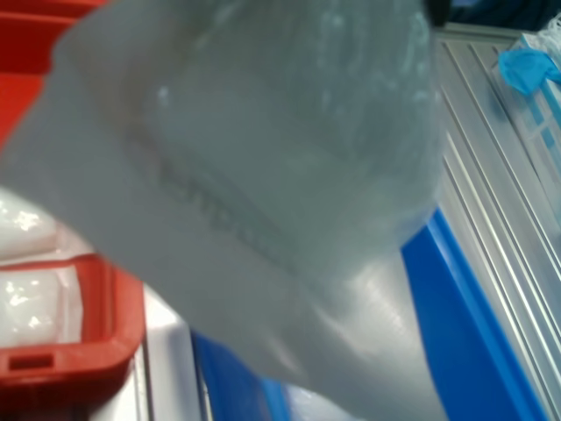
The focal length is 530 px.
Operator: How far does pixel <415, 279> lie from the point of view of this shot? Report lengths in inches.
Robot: ~14.4 in
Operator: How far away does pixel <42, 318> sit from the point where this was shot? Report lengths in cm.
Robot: ~33.1 cm
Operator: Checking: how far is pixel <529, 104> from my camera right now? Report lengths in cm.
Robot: ~60.6 cm
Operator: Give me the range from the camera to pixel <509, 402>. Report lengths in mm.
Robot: ~303 mm
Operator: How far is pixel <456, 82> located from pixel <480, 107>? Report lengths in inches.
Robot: ~1.6 in
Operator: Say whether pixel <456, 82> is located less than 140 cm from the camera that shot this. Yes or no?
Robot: yes
